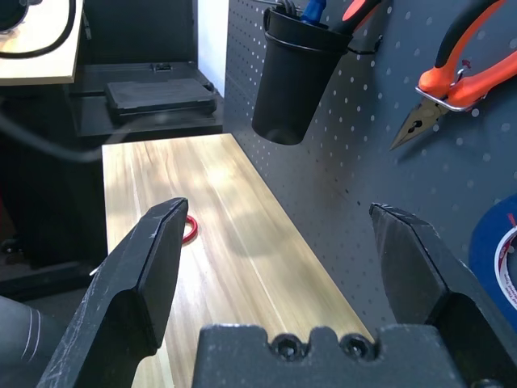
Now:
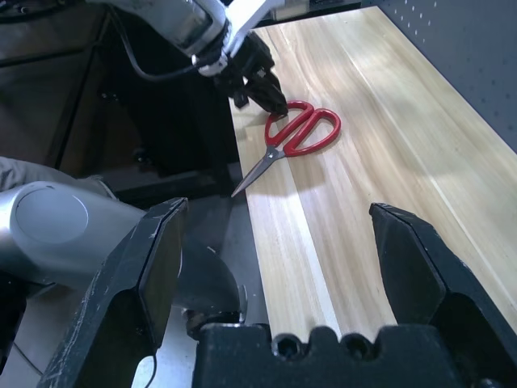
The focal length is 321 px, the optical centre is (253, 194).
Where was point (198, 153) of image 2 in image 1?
[79, 242]
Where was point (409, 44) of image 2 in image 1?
[249, 163]
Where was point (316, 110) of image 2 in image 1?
hidden
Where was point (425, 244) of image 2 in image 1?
on the gripper
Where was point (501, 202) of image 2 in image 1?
[292, 273]
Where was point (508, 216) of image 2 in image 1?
[295, 282]
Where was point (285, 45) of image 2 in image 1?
[158, 157]
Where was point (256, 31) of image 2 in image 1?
[135, 143]
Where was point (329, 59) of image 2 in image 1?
[191, 170]
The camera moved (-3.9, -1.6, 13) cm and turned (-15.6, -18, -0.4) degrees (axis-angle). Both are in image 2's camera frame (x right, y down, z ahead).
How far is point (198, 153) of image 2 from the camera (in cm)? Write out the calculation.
Match in image 1: (79, 242)
Lens distortion: small
With the camera's turn undone = (79, 242) rotated by (15.6, 18, 0.4) degrees = (194, 152)
Parallax in x = 194 - 198 = -4 px, too small to triangulate
Depth ≈ 110.1 cm
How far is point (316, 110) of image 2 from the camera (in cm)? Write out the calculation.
Match in image 1: hidden, so can't triangulate
Depth ≈ 40.0 cm
